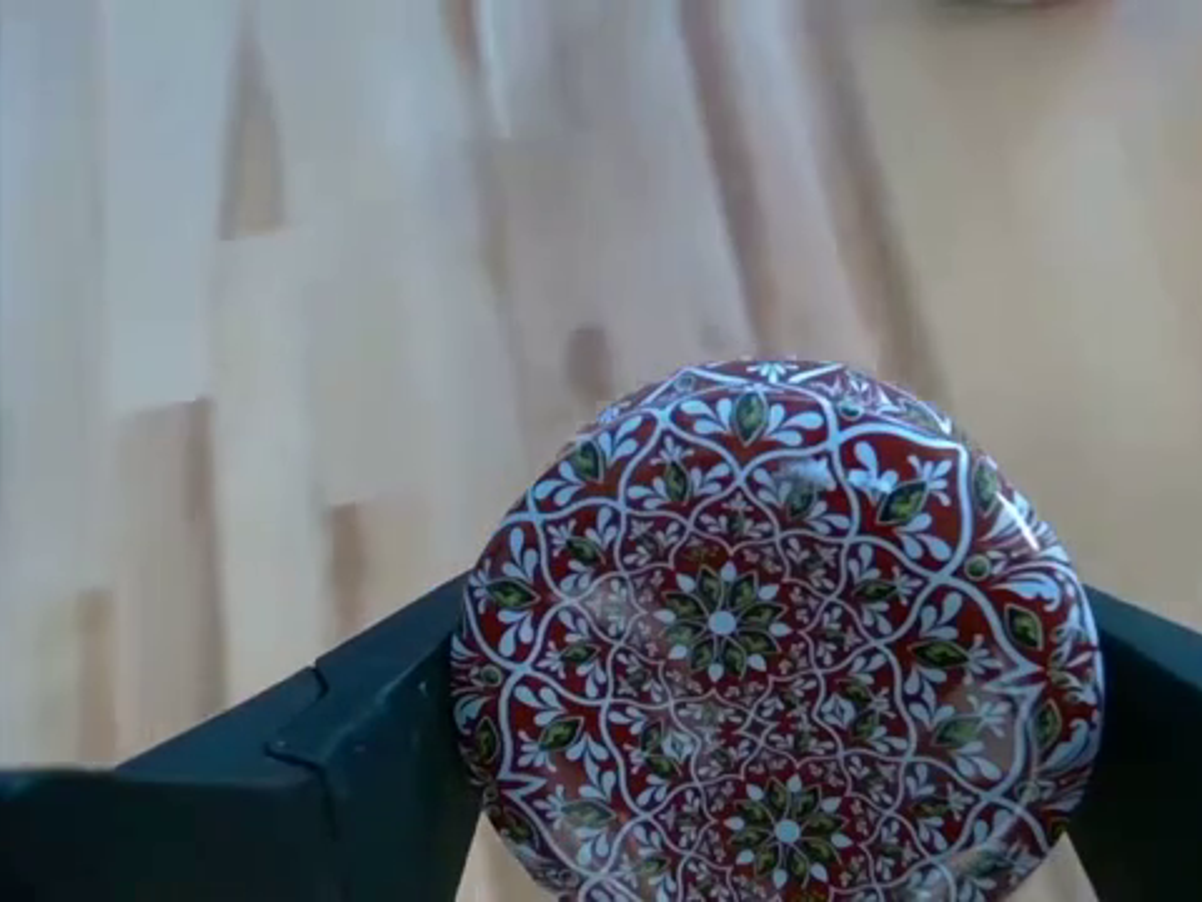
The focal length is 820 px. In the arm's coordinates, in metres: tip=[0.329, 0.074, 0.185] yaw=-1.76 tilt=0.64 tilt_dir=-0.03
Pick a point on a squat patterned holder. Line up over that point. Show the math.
Squat patterned holder: at (780, 637)
Going straight down, the gripper lands at: (771, 592)
Gap right in the picture ≈ 0.001 m
Gap up in the picture ≈ -0.008 m
Picture right, in the arm's axes = (cos(yaw), sin(yaw)) = (cos(-1.76), sin(-1.76)) = (-0.188, -0.982)
Picture up, in the arm's axes = (-sin(yaw), cos(yaw)) = (0.982, -0.188)
Move = gap right * picture right + gap up * picture up = 0.001 * (-0.188, -0.982) + (-0.008) * (0.982, -0.188) = (-0.008, 0.001) m
Target = tip + move = (0.329, 0.074) + (-0.008, 0.001) = (0.321, 0.075) m
Length of the move = sqrt((-0.008)^2 + 0.001^2) = 0.008 m
Lined up to begin with (within 0.02 m)? 0.008 < 0.02, so yes
